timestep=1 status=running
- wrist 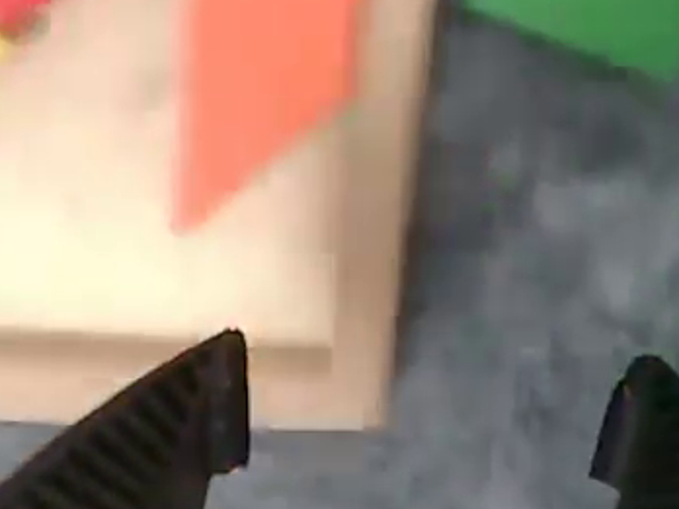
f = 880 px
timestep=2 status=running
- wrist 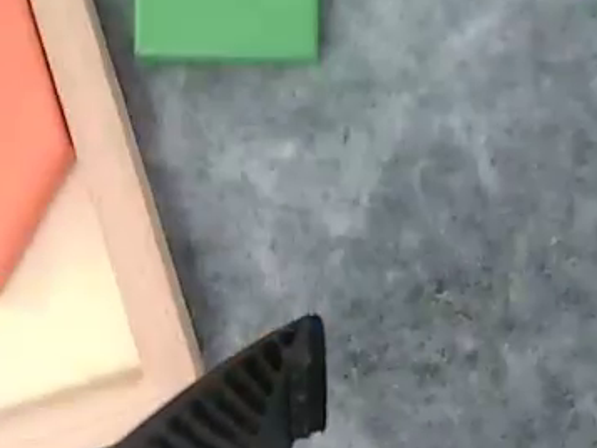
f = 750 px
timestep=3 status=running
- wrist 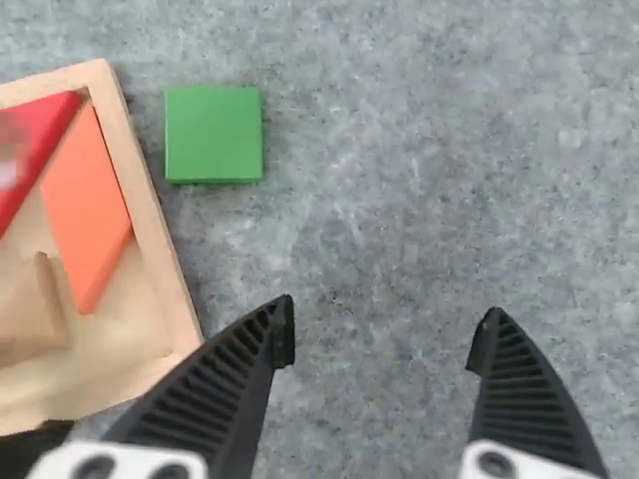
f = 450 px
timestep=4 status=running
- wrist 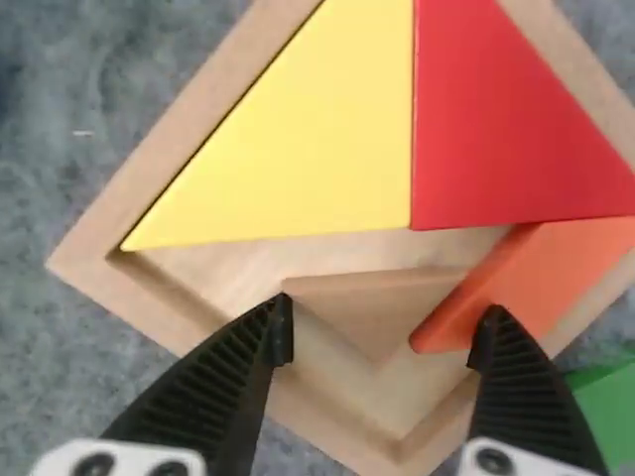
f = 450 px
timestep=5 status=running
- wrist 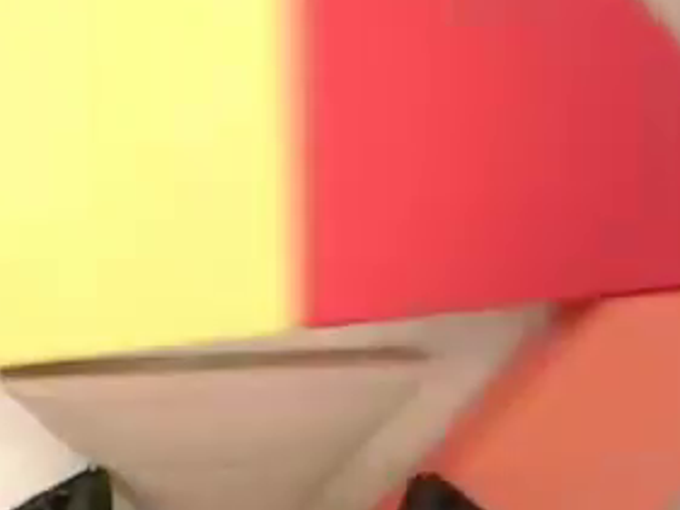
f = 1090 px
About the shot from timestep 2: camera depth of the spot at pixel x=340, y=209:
15.6 centimetres.
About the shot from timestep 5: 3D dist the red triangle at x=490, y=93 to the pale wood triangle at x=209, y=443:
4.9 centimetres.
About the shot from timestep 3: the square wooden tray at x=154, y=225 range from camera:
16.3 centimetres.
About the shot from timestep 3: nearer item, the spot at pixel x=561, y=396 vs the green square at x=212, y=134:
The spot at pixel x=561, y=396.
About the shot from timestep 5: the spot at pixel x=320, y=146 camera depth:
11.6 centimetres.
